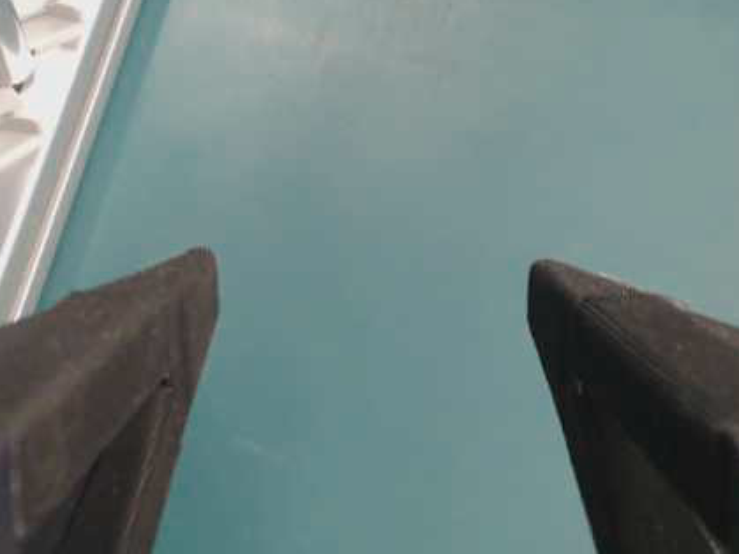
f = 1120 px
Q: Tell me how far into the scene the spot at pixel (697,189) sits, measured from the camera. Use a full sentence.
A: The spot at pixel (697,189) has a depth from the camera of 28.6 centimetres.
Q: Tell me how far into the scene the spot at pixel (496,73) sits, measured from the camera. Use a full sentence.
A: The spot at pixel (496,73) has a depth from the camera of 29.7 centimetres.
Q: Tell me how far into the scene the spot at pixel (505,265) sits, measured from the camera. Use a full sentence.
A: The spot at pixel (505,265) has a depth from the camera of 27.4 centimetres.
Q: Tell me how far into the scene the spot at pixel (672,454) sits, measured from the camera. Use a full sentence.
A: The spot at pixel (672,454) has a depth from the camera of 10.6 centimetres.
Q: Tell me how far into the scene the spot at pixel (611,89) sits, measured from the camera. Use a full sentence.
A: The spot at pixel (611,89) has a depth from the camera of 29.8 centimetres.
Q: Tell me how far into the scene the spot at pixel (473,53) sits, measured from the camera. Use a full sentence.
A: The spot at pixel (473,53) has a depth from the camera of 29.9 centimetres.
